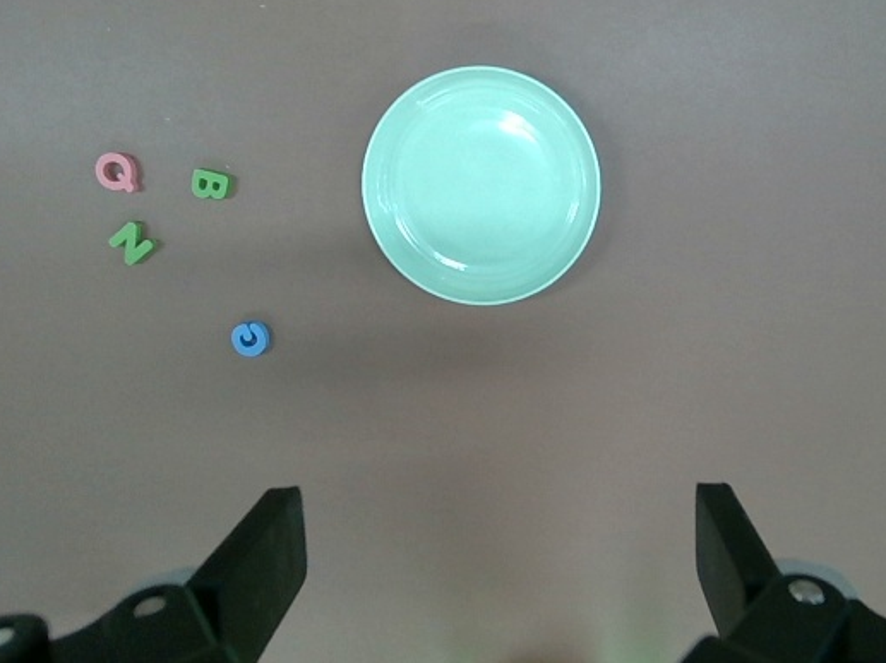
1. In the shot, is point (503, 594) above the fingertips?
No.
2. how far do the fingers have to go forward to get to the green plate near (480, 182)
0.420 m ahead.
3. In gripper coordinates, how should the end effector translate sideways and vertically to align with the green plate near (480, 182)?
The gripper should go 0.039 m to the left and 0.074 m up.
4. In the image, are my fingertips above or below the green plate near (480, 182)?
The fingertips appear below the green plate near (480, 182) in the image.
